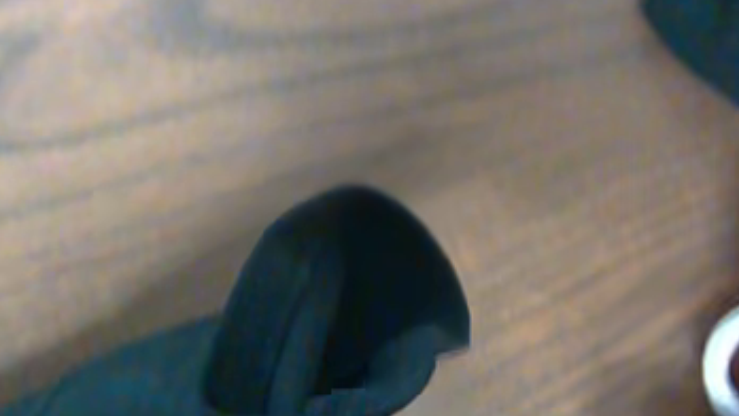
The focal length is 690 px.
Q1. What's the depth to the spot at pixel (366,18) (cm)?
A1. 25.1 cm

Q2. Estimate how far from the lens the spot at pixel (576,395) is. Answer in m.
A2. 0.222 m

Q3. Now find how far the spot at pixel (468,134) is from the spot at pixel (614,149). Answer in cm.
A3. 4.8 cm

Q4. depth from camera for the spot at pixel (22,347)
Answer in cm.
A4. 24.3 cm

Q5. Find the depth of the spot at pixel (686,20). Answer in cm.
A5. 22.9 cm

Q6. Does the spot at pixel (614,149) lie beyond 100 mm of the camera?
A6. yep

